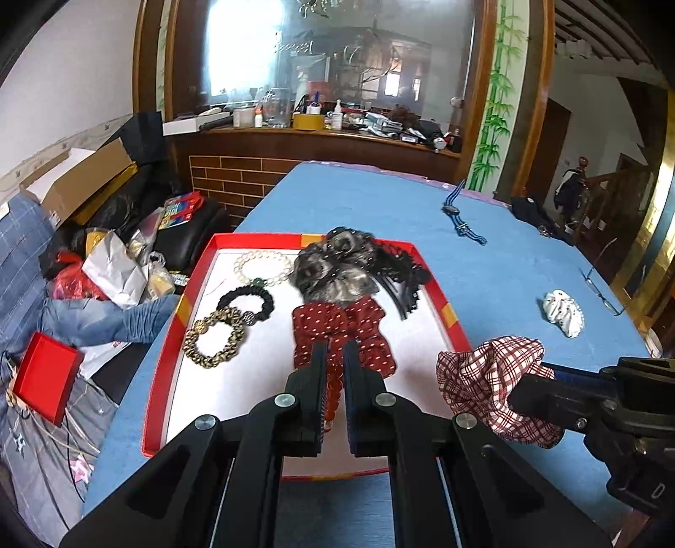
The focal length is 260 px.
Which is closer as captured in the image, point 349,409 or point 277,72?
point 349,409

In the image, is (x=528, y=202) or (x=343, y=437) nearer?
(x=343, y=437)

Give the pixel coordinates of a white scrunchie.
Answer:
(563, 312)

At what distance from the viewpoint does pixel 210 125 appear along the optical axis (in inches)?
30.88

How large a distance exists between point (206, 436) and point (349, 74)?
1103 millimetres

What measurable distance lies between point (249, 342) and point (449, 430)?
19.1cm

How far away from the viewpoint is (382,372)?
0.195 meters

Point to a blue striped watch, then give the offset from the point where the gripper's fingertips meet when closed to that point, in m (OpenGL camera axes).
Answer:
[451, 210], offset (0.254, 0.191, -0.383)

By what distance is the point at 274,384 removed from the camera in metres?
0.193

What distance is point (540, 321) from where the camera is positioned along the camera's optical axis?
289 mm

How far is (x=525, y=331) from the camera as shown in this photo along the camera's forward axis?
0.896ft

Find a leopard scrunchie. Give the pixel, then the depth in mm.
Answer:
(215,339), 216 mm

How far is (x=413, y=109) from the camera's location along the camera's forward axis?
79.5cm

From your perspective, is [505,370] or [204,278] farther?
[204,278]

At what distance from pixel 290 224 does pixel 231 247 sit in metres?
0.123

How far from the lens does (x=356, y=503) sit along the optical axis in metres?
0.132

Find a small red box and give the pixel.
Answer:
[46,377]

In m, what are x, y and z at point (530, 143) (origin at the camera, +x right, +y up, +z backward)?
(0.720, 0.512, -0.647)

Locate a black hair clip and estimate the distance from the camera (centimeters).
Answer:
(404,278), 27.7 centimeters

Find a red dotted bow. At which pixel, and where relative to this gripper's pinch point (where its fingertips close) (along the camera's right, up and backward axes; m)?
(341,332), offset (0.006, -0.007, -0.080)

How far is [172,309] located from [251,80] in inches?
38.51

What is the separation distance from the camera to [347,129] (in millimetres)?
806

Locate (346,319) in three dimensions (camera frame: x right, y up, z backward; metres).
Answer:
(0.010, -0.032, -0.221)
